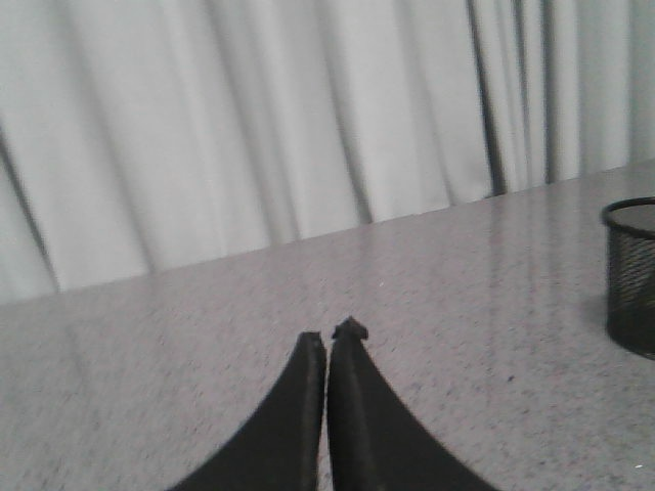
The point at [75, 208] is 98 millimetres above the tabletop.
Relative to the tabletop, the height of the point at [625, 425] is 0 millimetres.
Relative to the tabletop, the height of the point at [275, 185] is 76 millimetres.
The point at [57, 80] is 237 millimetres above the tabletop.
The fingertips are 159 millimetres off the tabletop.
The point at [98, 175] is 130 millimetres above the tabletop.
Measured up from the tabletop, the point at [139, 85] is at 222 millimetres.
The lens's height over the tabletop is 226 millimetres.
